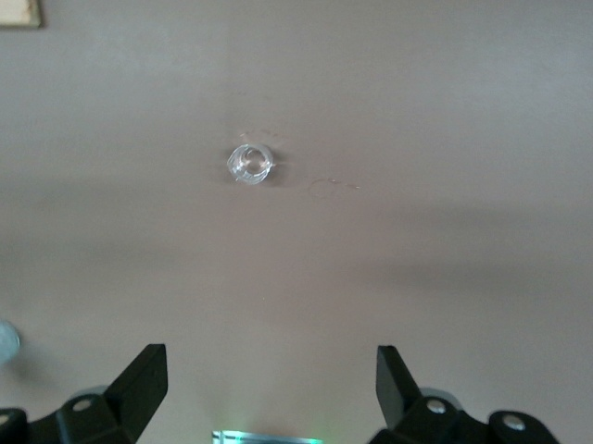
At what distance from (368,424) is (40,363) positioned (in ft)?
1.870

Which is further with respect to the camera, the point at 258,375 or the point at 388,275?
the point at 258,375

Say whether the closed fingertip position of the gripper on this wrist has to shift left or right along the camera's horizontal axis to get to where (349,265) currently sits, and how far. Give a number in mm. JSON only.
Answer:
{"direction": "right", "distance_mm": 86}

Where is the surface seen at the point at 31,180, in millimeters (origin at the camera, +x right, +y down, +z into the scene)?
(-387, -62, 513)

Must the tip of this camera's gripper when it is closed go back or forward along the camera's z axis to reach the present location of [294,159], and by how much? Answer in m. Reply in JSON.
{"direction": "forward", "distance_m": 0.323}

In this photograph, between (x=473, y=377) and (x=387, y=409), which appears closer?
(x=387, y=409)

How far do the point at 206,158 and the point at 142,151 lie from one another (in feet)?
0.295

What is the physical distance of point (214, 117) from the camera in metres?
0.475

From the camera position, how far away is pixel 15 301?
572 millimetres

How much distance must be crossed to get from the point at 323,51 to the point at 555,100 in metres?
0.301

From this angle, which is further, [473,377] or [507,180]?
[473,377]

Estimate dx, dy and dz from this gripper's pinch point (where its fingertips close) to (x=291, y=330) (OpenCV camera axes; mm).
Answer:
(-1, 109, 401)

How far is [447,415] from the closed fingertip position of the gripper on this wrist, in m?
0.082

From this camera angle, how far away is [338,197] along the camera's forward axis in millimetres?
500

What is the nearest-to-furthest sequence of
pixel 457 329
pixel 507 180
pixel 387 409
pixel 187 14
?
pixel 387 409 → pixel 187 14 → pixel 507 180 → pixel 457 329

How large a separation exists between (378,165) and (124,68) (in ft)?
1.171

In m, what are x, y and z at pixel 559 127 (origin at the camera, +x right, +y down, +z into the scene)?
(0.337, -0.125, 0.460)

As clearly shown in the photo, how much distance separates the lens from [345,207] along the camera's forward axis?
0.504 metres

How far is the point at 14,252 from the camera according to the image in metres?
0.547

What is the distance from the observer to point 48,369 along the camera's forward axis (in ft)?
1.994

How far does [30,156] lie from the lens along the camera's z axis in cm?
50.3

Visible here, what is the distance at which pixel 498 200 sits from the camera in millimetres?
491

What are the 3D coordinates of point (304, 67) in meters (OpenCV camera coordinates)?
(0.007, -0.199, 0.453)

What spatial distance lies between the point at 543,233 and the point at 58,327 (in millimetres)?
760

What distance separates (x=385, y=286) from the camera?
0.536 m

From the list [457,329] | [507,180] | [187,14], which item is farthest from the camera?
[457,329]

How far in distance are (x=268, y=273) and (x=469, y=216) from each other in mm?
299
